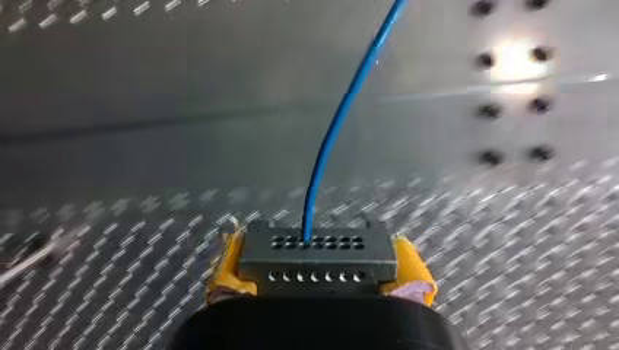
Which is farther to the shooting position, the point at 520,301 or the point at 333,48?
the point at 520,301

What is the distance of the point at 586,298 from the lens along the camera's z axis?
0.303 meters

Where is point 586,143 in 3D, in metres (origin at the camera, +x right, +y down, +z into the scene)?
(0.170, -0.027, 0.272)

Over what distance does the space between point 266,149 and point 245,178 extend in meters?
0.025

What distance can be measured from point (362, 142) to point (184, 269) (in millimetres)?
154

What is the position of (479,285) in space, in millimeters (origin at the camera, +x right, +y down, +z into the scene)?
(116, 68, 304)

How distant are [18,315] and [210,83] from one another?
234 millimetres

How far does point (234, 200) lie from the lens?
0.971 feet

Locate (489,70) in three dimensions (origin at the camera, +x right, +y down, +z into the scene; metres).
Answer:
(0.106, -0.070, 0.263)

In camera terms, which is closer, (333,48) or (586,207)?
(333,48)

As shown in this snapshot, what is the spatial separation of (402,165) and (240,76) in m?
0.117

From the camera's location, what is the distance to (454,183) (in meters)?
0.284

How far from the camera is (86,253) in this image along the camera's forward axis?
0.314 meters

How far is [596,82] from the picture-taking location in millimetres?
262

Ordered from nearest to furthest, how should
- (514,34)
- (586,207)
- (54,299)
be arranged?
(514,34) → (586,207) → (54,299)

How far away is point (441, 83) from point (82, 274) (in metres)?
0.280

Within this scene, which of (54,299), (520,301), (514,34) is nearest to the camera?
(514,34)

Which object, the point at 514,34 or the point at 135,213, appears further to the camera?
the point at 135,213

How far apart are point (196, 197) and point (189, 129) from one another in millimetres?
47

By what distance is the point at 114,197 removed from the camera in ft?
0.984

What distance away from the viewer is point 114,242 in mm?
310

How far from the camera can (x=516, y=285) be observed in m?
0.303

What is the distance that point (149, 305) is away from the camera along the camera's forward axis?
1.062 ft
